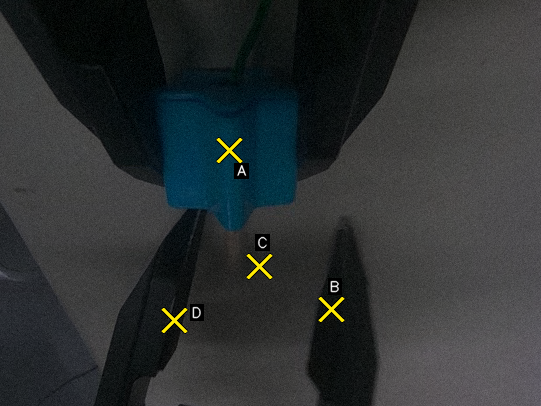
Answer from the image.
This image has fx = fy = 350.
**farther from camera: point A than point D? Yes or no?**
no

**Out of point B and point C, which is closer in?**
Point B, it seems.

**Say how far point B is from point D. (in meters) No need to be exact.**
Straight line: 0.05 m.

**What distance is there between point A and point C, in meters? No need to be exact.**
Roughly 0.06 m in a straight line.

